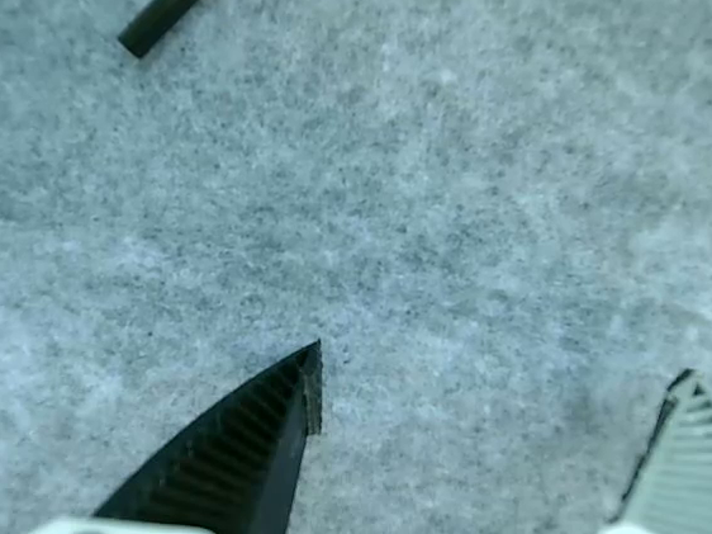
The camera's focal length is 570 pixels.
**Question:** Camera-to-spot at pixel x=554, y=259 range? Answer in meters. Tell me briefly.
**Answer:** About 0.114 m from the camera.

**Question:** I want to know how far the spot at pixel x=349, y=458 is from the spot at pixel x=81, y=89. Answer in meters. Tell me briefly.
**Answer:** Looks like 0.091 m.

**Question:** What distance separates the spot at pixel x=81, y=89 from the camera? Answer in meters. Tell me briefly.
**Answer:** Roughly 0.107 m from the viewpoint.

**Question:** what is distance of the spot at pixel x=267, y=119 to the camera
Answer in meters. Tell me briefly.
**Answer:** About 0.108 m.

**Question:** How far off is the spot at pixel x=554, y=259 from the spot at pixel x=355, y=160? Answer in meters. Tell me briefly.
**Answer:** About 0.044 m apart.

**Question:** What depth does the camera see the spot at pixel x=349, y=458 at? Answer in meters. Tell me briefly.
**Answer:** Estimated at 0.124 m.

